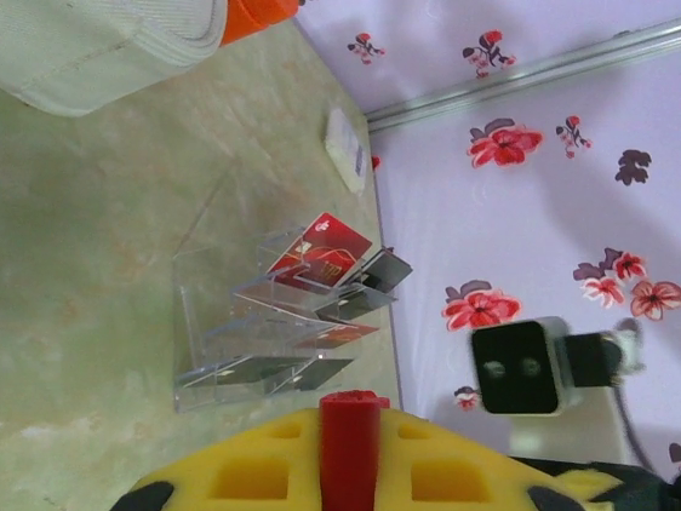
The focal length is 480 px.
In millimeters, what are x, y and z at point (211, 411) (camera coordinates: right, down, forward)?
(-89, 108, 328)

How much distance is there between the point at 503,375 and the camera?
0.22m

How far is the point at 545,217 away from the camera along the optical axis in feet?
2.45

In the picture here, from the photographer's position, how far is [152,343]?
0.29 meters

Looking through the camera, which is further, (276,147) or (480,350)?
(276,147)

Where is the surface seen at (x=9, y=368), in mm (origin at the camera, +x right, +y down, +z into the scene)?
(-147, 50, 210)

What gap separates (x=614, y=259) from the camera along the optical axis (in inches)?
27.50

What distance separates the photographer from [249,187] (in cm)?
42.9

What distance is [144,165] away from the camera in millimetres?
311

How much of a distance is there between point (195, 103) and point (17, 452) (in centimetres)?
26.9

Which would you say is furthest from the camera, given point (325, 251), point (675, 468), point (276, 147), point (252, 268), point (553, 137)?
point (553, 137)

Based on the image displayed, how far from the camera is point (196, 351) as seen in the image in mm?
325

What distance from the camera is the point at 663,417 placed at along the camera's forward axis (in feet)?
2.09

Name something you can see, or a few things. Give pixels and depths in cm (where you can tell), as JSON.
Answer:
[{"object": "clear plastic tiered stand", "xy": [209, 329]}, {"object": "credit cards", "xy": [318, 257], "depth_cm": 31.7}]

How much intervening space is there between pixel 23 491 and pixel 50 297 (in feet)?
0.28

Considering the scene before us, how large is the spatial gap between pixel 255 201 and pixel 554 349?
300 millimetres

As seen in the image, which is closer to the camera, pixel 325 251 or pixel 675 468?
pixel 325 251

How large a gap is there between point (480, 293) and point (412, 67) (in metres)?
0.38
